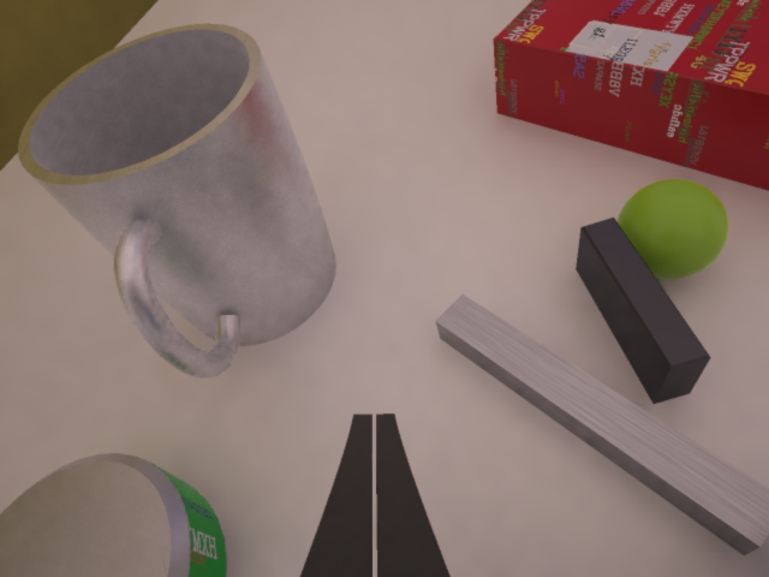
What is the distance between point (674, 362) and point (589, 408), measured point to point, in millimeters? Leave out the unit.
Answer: 31
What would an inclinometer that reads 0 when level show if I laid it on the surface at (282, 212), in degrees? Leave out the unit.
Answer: 88
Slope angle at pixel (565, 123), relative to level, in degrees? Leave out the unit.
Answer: 90
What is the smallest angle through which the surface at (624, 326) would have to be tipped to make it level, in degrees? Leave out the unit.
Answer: 90
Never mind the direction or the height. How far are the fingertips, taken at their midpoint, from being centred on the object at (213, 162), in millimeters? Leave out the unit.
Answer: 128
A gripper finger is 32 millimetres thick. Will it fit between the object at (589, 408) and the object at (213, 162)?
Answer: Yep.
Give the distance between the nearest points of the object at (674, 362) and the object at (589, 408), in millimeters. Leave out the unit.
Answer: 10
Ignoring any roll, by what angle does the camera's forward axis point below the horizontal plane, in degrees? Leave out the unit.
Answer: 52
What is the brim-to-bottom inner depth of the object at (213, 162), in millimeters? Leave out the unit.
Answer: 106
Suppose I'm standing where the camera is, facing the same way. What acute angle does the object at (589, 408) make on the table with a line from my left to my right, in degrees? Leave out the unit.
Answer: 45
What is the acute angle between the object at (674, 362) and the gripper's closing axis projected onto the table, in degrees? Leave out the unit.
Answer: 79
